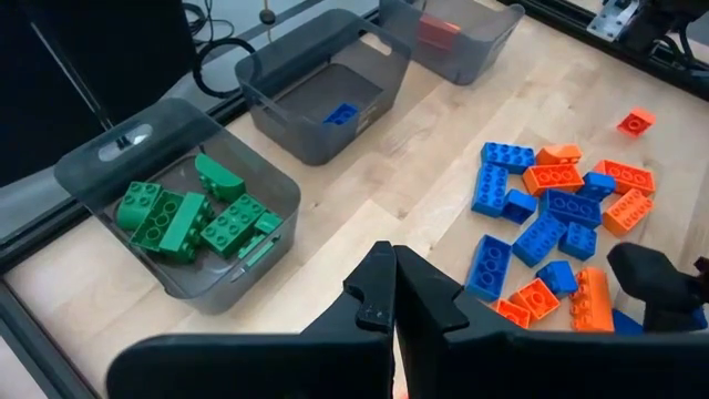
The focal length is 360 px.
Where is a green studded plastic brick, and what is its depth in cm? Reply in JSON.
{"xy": [144, 192], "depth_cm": 37.6}
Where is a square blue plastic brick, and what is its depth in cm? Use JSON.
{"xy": [493, 251], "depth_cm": 38.4}
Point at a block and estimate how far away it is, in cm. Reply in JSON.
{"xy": [626, 212], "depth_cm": 42.9}
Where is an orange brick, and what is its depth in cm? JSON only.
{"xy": [592, 316], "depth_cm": 35.0}
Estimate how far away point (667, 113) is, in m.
0.571
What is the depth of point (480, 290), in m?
0.358
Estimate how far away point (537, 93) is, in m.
0.564
